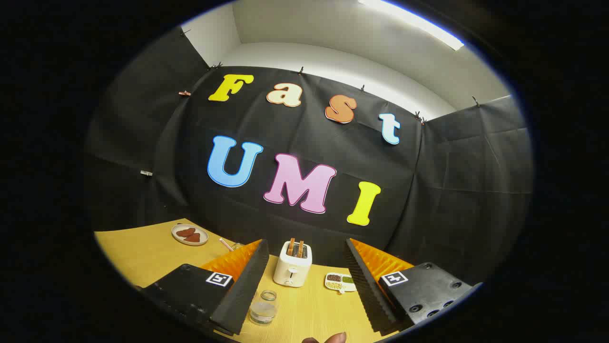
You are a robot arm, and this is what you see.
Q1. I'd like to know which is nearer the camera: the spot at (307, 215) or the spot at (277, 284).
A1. For the spot at (307, 215) versus the spot at (277, 284), closer to the camera is the spot at (277, 284).

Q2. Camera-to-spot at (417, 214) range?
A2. From where the picture was taken, the spot at (417, 214) is about 32.7 inches away.

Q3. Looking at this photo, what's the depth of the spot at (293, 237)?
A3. The distance from the camera to the spot at (293, 237) comes out to 31.4 inches.

